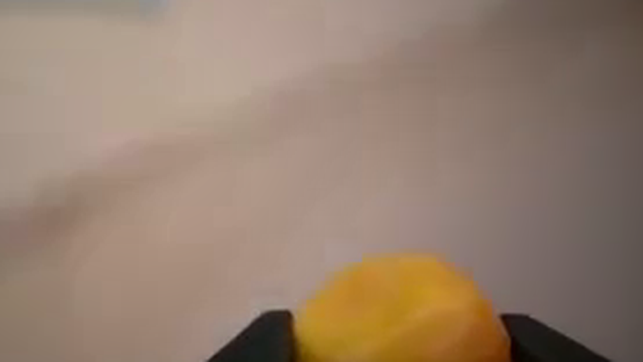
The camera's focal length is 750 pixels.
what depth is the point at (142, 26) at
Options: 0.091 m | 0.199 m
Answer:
0.199 m
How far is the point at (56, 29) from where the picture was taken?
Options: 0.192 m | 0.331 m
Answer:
0.192 m
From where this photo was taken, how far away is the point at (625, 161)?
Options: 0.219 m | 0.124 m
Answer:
0.219 m
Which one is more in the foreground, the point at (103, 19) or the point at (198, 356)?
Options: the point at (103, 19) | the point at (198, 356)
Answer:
the point at (198, 356)
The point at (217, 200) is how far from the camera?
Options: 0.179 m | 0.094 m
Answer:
0.179 m
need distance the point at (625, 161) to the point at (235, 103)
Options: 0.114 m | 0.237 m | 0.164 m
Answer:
0.114 m
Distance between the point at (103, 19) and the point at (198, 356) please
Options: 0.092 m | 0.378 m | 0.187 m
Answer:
0.092 m
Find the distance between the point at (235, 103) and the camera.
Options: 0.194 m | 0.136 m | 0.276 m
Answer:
0.194 m
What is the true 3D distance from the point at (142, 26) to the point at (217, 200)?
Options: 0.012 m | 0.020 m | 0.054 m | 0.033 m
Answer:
0.054 m
